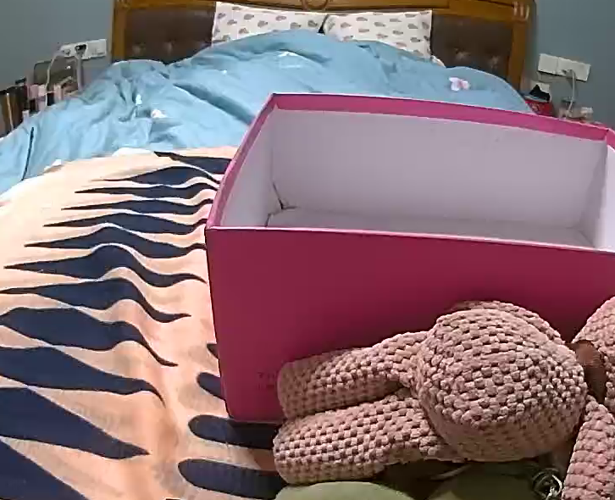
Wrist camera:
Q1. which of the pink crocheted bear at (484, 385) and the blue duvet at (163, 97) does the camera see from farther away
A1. blue duvet

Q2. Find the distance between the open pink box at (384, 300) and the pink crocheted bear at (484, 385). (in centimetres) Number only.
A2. 6.0

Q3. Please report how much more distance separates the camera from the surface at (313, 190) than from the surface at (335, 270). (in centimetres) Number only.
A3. 22.9

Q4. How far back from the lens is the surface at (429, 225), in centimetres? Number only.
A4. 40.2

